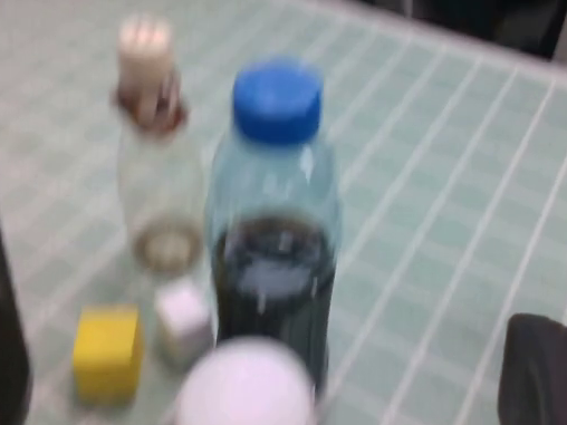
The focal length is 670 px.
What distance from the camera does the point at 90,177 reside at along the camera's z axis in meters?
0.556

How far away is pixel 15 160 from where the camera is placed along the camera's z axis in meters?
0.569

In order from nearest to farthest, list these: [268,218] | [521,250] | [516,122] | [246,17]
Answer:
[268,218], [521,250], [516,122], [246,17]

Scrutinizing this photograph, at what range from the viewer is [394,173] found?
0.569m

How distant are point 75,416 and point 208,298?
11.4cm

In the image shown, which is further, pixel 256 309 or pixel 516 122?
pixel 516 122

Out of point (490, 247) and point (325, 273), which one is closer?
point (325, 273)

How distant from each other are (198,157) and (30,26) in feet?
1.167

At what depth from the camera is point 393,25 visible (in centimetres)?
73.8

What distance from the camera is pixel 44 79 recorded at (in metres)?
0.647

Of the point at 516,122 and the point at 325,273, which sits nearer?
the point at 325,273

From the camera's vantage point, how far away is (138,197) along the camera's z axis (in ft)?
1.492

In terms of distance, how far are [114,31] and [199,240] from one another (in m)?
0.325

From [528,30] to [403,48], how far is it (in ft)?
3.175

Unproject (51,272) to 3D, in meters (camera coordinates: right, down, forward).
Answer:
(-0.165, 0.043, 0.487)

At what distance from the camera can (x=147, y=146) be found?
436 mm

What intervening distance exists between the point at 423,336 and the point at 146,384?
184 millimetres

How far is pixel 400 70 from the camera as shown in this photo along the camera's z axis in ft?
2.218

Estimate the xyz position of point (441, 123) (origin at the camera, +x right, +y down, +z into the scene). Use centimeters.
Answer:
(14.5, -8.2, 61.8)

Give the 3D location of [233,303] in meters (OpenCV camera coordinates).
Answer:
(-0.025, 0.046, 0.334)

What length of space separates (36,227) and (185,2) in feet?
1.143

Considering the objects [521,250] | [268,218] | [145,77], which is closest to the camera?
[268,218]

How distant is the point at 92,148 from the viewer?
58.1cm
